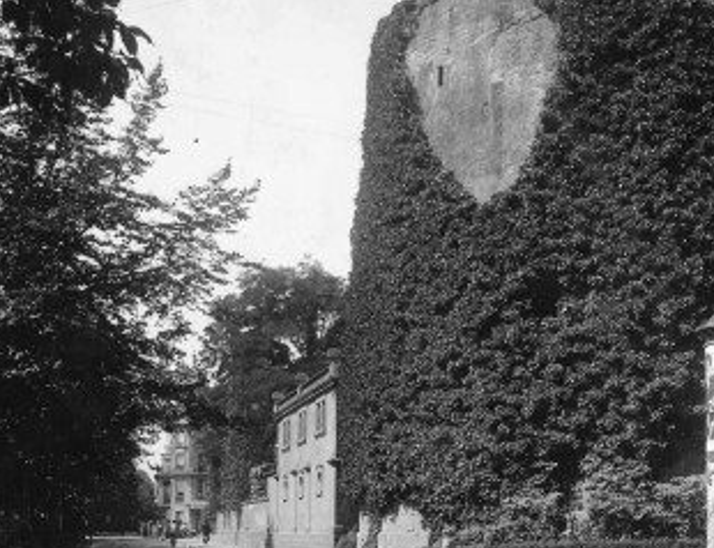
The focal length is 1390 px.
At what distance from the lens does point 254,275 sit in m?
73.3

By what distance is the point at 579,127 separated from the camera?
90.0ft

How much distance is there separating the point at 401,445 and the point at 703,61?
10.6 meters

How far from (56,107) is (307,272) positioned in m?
67.8

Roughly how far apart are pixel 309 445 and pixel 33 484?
2156cm

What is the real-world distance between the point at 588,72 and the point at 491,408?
6.95 meters

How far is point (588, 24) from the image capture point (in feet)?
90.1

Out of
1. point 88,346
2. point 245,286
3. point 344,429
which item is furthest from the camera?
point 245,286

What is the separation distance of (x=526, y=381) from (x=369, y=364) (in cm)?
649

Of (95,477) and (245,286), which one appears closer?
(95,477)

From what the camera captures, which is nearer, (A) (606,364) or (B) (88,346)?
(B) (88,346)

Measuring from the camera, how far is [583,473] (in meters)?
26.2

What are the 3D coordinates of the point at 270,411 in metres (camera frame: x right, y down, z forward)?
(-4.33, 6.95, 71.42)

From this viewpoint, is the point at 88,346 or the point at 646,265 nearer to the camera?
the point at 88,346

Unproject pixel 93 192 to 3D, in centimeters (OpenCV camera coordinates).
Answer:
(-414, -129, 2258)

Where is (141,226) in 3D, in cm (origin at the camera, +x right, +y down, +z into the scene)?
(-358, -79, 2383)

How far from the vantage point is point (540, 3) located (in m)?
29.0

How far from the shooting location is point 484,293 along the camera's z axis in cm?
2822

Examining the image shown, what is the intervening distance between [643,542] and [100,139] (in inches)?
442

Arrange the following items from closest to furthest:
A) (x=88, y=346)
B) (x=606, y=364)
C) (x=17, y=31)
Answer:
(x=17, y=31) → (x=88, y=346) → (x=606, y=364)

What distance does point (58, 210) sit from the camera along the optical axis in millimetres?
22155

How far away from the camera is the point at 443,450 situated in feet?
94.3

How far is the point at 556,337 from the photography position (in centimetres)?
2671
